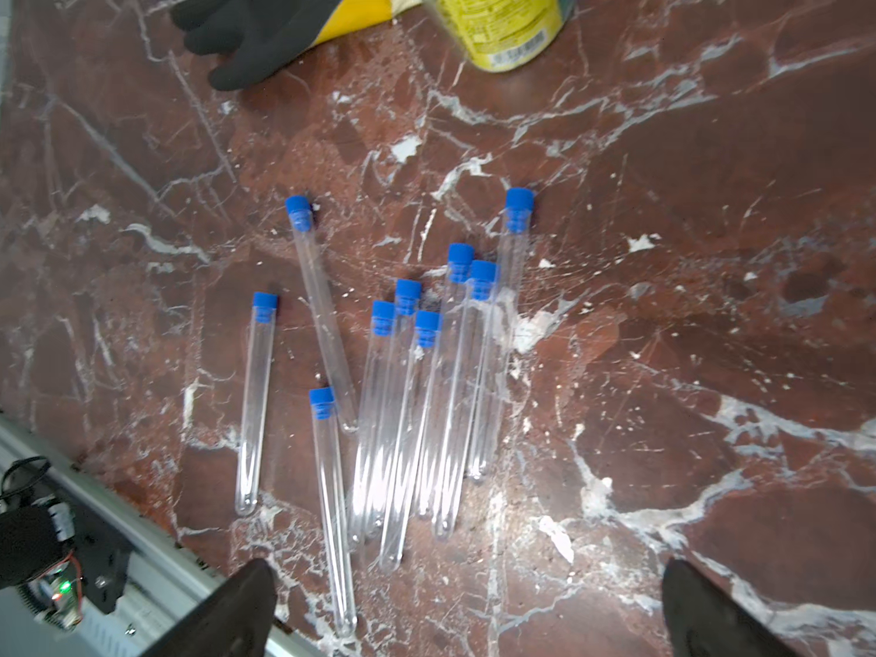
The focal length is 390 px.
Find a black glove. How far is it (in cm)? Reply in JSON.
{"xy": [265, 30], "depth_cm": 26.5}
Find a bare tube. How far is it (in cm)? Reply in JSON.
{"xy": [328, 455], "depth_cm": 28.1}
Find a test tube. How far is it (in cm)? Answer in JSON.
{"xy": [262, 328], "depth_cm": 30.3}
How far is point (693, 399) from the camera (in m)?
0.199
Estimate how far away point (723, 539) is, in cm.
19.5
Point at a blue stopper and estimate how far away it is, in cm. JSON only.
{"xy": [297, 205], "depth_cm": 27.4}
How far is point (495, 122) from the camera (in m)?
0.235
